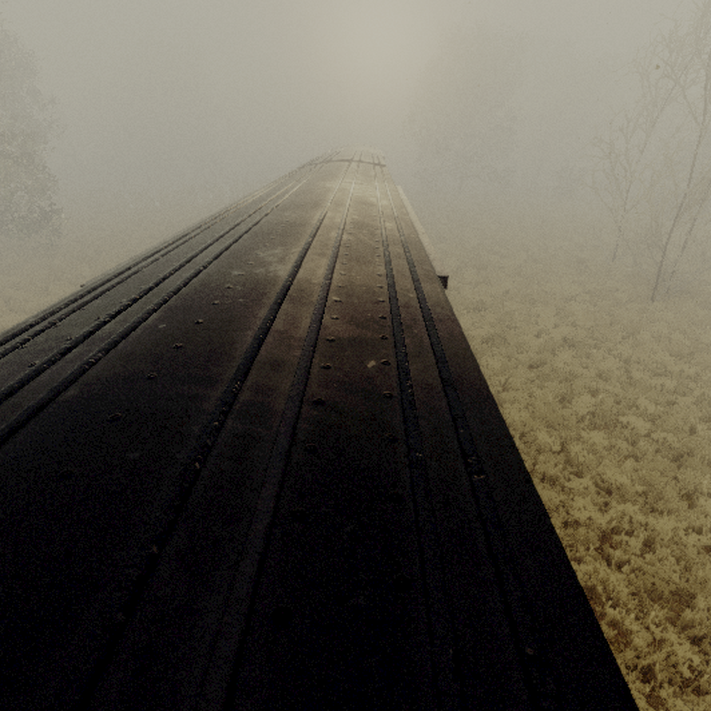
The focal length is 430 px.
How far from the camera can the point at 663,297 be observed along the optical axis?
1702cm

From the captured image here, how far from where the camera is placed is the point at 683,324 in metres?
14.1

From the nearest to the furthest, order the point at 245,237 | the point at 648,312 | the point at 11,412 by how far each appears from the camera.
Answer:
the point at 11,412 < the point at 245,237 < the point at 648,312

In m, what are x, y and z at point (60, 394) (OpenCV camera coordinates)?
(-1.39, 0.19, 2.06)

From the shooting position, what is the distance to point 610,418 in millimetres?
10495

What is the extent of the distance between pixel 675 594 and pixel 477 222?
94.6ft

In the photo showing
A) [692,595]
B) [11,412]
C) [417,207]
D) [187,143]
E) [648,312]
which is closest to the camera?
[11,412]

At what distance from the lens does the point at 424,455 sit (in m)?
1.75

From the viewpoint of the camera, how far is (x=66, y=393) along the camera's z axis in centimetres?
206

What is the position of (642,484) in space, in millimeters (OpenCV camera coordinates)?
(5761, 2589, 8386)

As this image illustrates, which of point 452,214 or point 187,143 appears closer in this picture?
point 452,214

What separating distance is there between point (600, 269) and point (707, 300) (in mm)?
5232

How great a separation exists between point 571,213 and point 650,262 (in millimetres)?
13461

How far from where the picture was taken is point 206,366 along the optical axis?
2.22 m

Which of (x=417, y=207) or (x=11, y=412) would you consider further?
(x=417, y=207)

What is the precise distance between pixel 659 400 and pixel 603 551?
206 inches

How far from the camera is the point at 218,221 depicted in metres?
6.60

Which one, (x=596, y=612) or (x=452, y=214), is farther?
(x=452, y=214)

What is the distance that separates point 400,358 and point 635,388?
38.0 feet

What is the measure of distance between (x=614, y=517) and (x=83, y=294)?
8.67m
